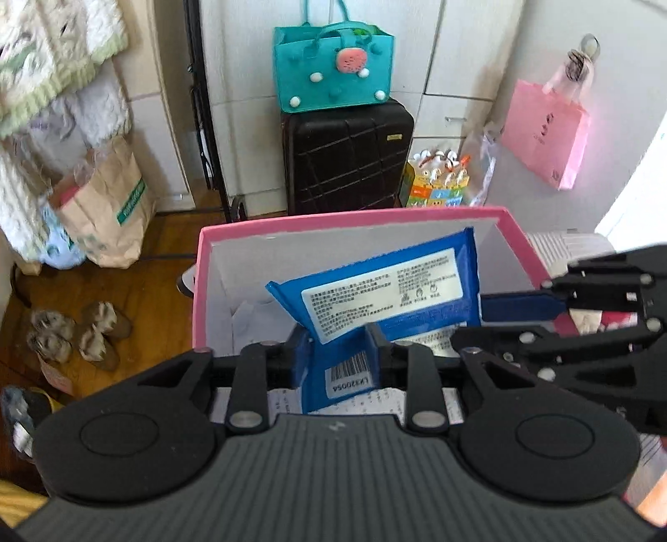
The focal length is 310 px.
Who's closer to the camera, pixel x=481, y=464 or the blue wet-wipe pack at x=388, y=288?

Pixel x=481, y=464 is the nearer one.

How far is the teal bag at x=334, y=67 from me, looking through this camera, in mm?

612mm.

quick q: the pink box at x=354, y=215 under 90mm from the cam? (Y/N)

N

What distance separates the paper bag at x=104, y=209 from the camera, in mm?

Roughly 660mm.

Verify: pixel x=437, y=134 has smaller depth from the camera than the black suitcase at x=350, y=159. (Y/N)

N

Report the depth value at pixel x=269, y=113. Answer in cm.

Looks like 83.3cm.

